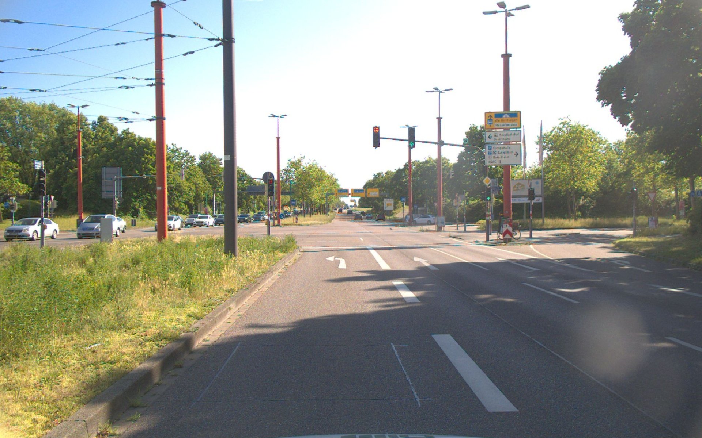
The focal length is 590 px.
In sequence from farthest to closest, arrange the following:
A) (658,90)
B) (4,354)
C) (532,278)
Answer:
(658,90) → (532,278) → (4,354)

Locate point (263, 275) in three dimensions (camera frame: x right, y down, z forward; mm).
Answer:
(-2056, 1256, 12956)

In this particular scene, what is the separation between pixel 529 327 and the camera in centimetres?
817

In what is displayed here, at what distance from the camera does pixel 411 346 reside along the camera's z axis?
23.2ft

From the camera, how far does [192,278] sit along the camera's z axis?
32.7 feet

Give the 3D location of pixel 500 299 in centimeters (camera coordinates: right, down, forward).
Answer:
(260, 146, 1069)

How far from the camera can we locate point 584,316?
9.10 meters

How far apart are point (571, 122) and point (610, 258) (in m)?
42.4

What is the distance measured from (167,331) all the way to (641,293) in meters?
9.38

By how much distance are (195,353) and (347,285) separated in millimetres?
6461

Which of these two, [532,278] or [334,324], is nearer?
[334,324]

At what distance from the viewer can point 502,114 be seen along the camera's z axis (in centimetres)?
3322

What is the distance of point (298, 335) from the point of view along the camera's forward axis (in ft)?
24.7

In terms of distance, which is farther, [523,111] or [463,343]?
[523,111]

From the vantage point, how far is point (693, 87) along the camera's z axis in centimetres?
2140

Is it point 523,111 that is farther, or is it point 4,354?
point 523,111

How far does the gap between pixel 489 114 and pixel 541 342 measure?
27.4 metres

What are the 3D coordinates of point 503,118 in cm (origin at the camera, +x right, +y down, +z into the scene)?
(824, -522, 3319)

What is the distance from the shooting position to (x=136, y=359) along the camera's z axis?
5637 millimetres

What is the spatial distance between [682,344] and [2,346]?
754cm

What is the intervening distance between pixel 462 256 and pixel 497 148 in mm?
13525

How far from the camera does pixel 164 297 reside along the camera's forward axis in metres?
9.52

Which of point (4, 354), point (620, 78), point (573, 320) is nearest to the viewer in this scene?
point (4, 354)
